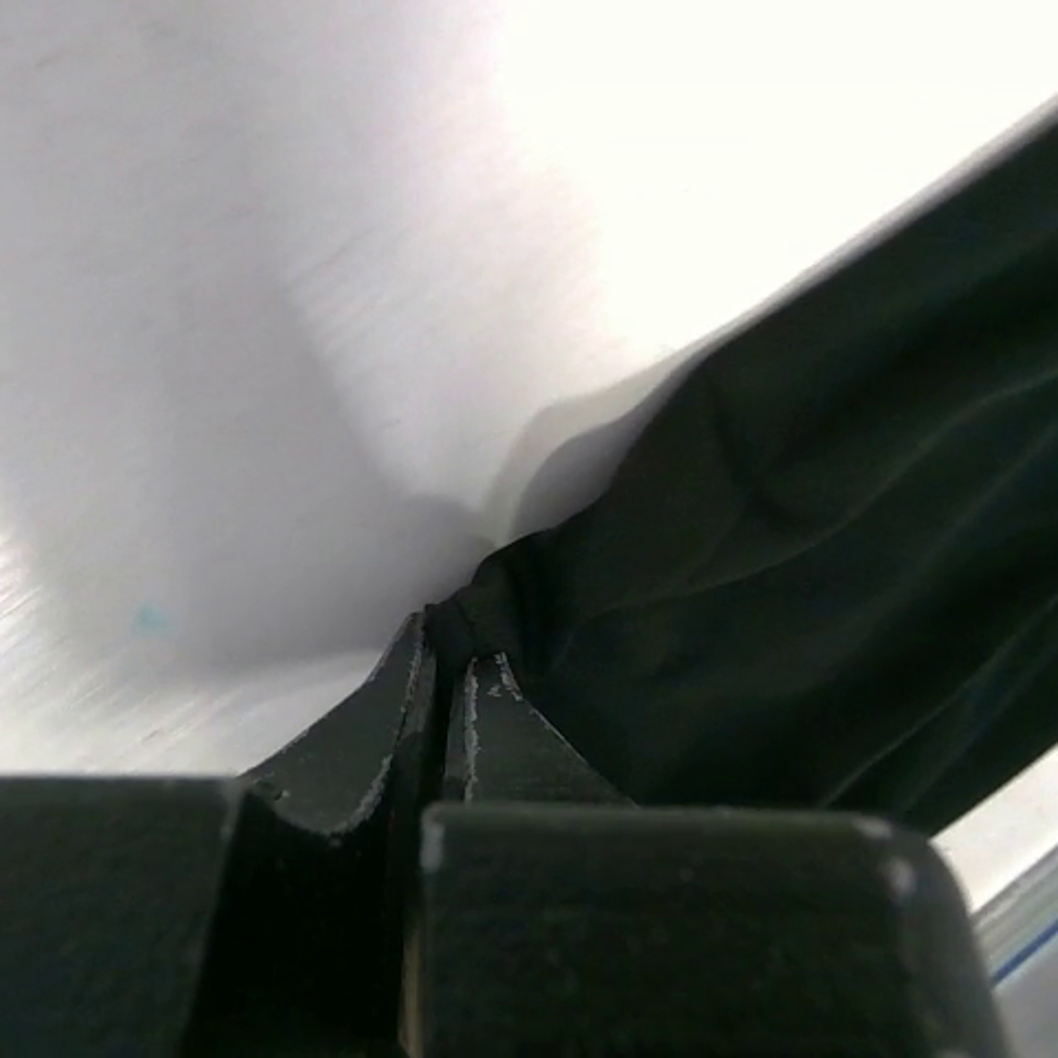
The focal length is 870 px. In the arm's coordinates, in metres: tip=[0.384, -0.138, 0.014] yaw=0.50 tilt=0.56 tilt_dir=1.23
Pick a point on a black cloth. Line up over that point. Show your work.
Black cloth: pixel (898, 538)
Spot straight below the gripper: (445, 622)
Error right in the picture ≈ 0.101 m
Error up in the picture ≈ -0.001 m
Picture right, in the arm's axes = (cos(yaw), sin(yaw)) = (cos(0.50), sin(0.50)) = (0.878, 0.479)
Picture up, in the arm's axes = (-sin(yaw), cos(yaw)) = (-0.479, 0.878)
Move = error right · picture right + error up · picture up = 0.101 · (0.878, 0.479) + (-0.001) · (-0.479, 0.878) = (0.089, 0.048) m
Target = tip + move = (0.384, -0.138) + (0.089, 0.048) = (0.473, -0.090) m
Length of the move = √(0.089² + 0.048²) = 0.101 m
Already lined up (within 0.02 m)? 0.101 ≥ 0.02, so no
